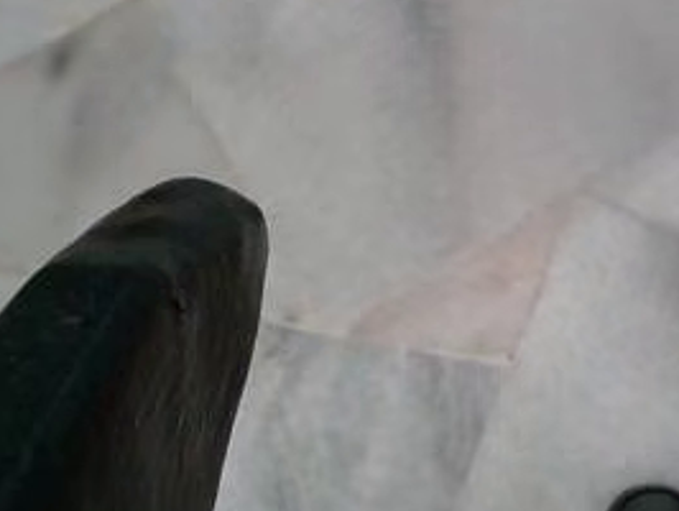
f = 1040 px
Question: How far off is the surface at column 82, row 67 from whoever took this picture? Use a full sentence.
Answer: The camera's distance to the surface at column 82, row 67 comes out to 74.6 centimeters.

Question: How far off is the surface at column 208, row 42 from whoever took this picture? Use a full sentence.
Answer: The camera's distance to the surface at column 208, row 42 comes out to 73.1 centimeters.

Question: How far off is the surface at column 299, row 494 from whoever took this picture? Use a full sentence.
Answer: The camera's distance to the surface at column 299, row 494 comes out to 67.1 centimeters.

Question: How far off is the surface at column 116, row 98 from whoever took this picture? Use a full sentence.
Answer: The camera's distance to the surface at column 116, row 98 comes out to 73.8 centimeters.

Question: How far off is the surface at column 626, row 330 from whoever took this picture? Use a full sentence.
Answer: The camera's distance to the surface at column 626, row 330 comes out to 64.7 centimeters.

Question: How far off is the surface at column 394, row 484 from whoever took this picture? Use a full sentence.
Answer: The camera's distance to the surface at column 394, row 484 comes out to 66.2 centimeters.

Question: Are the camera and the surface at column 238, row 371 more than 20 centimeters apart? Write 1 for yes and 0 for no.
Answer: 0

